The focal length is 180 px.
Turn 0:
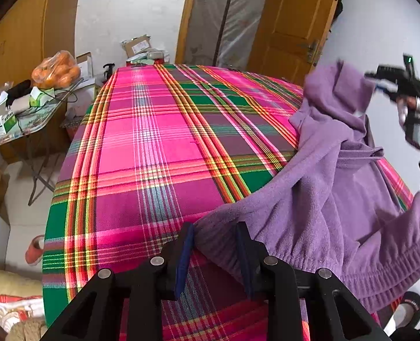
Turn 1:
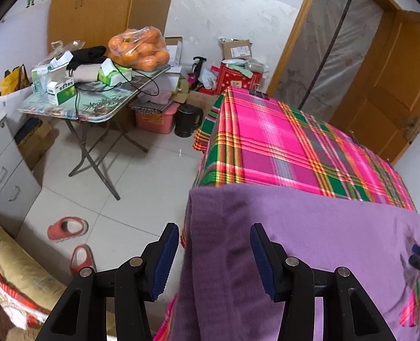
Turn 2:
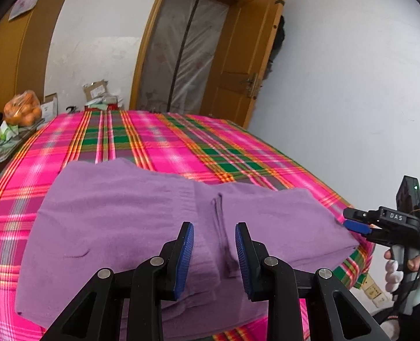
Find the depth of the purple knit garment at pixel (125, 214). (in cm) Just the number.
16.1
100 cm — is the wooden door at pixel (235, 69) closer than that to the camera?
No
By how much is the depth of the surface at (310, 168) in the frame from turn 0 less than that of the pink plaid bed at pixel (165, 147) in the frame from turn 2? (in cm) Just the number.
22.8
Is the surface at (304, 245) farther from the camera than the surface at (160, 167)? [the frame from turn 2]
No
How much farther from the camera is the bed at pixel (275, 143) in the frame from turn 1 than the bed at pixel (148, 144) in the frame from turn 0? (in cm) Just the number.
5.9
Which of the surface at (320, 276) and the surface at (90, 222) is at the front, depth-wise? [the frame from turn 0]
surface at (320, 276)
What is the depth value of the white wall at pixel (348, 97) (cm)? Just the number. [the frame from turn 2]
72.7
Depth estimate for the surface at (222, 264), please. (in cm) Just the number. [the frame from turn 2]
15.0
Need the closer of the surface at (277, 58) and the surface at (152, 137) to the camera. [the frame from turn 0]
surface at (152, 137)
